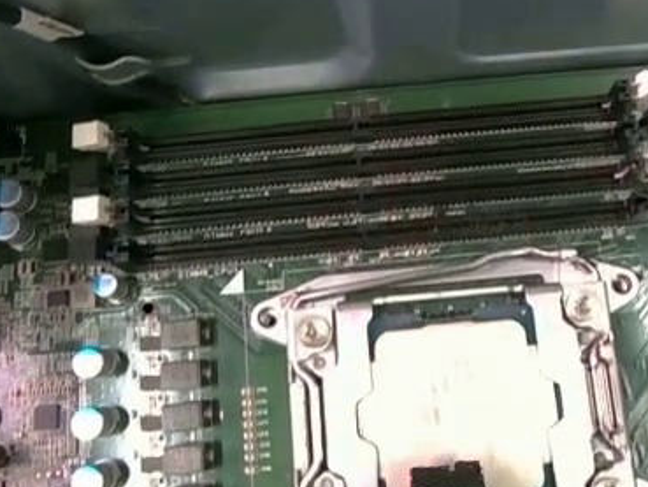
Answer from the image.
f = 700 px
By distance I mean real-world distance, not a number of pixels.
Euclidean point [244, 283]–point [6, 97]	8.1 centimeters
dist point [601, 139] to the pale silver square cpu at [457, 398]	8.0 centimeters
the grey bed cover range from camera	Not found
